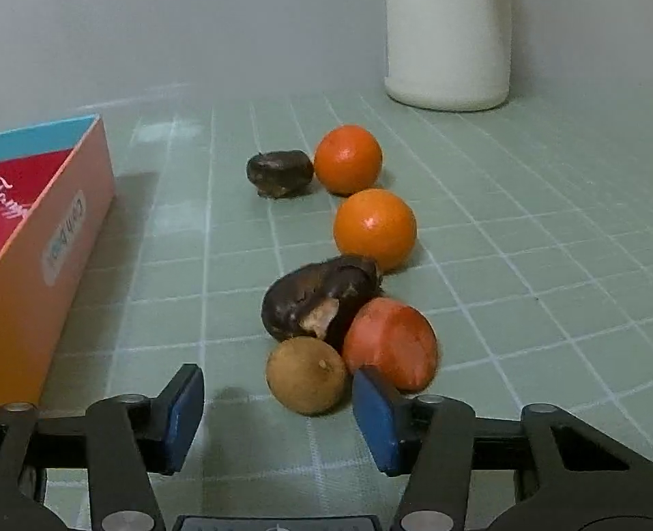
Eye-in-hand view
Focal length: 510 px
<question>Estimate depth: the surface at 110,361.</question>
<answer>Roughly 0.190 m</answer>
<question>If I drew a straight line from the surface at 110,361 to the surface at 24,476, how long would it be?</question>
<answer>Roughly 0.128 m</answer>
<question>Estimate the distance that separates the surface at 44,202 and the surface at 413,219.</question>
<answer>Roughly 0.162 m</answer>
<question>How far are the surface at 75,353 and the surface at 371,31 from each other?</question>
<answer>Roughly 0.460 m</answer>
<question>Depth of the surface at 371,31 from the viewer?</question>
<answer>Roughly 0.514 m</answer>
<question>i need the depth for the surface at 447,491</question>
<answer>Roughly 0.071 m</answer>
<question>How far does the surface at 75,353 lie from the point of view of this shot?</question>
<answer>Roughly 0.194 m</answer>
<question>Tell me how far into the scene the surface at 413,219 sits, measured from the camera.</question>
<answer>Roughly 0.228 m</answer>
